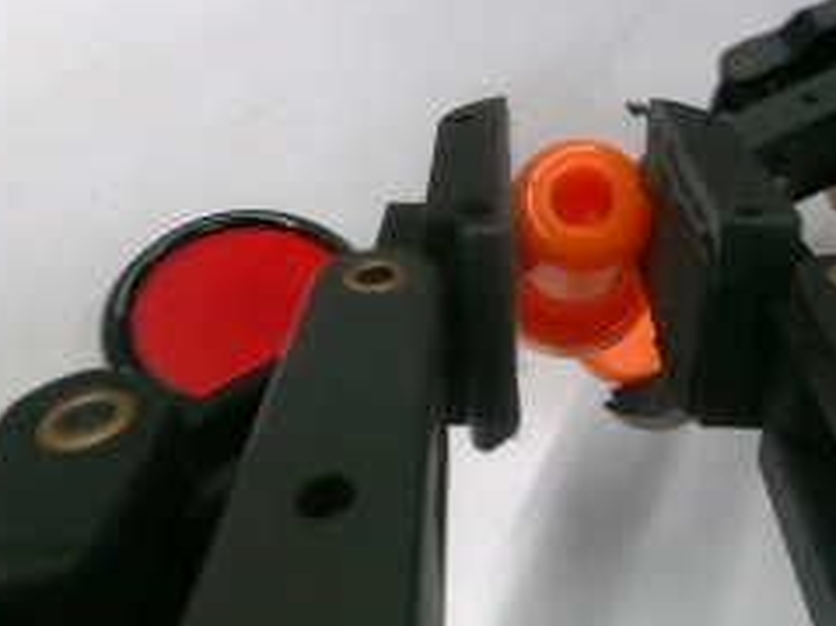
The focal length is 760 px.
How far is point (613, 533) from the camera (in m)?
0.188
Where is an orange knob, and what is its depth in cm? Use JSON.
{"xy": [582, 211], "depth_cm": 10.7}
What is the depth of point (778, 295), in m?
0.082
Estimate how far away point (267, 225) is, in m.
0.216
